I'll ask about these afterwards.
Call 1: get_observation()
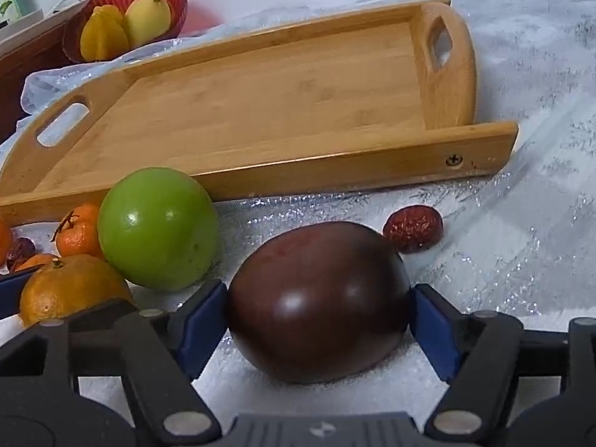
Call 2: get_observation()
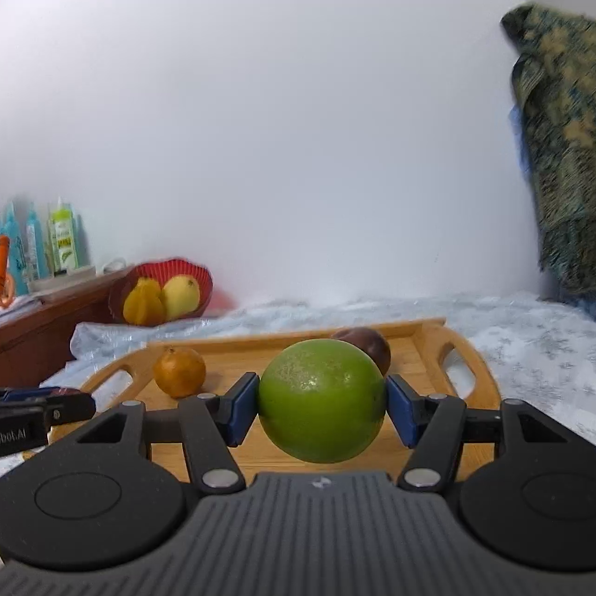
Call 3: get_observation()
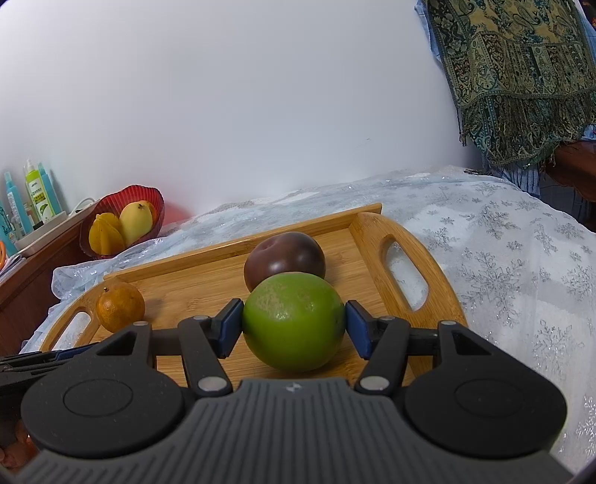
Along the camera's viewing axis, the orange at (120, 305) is 213 mm out.
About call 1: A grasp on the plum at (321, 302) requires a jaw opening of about 54 mm.
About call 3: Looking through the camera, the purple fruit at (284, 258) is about 199 mm away.
